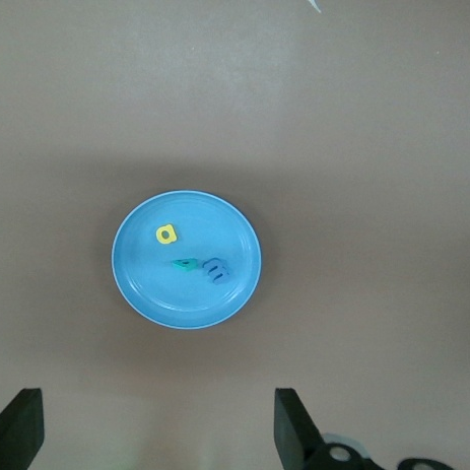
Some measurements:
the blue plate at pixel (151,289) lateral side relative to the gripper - left
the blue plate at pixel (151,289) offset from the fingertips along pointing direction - 38.8 centimeters
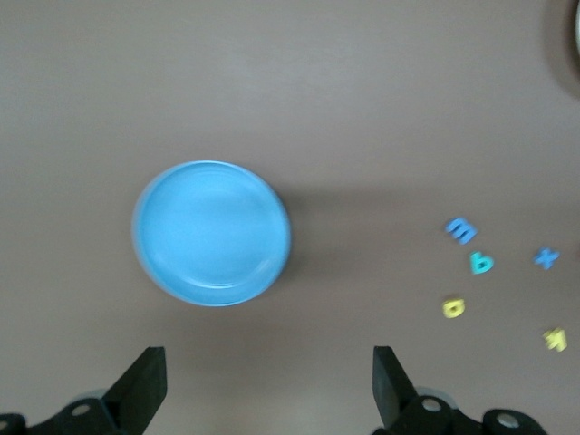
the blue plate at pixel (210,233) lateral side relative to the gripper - left
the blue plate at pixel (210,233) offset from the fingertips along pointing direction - 31.0 centimeters
